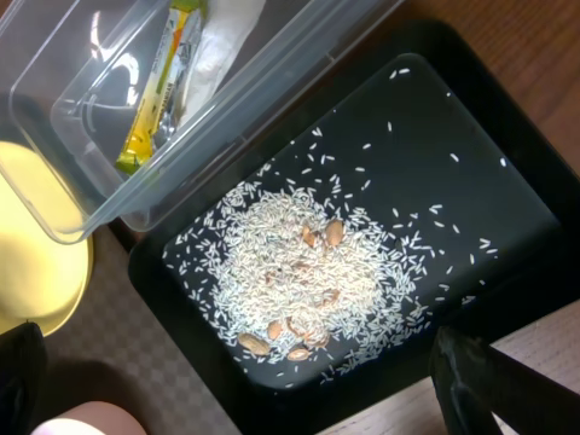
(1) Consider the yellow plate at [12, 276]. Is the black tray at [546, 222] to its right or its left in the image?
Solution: Right.
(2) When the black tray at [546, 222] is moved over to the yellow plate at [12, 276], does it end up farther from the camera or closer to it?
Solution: Farther.
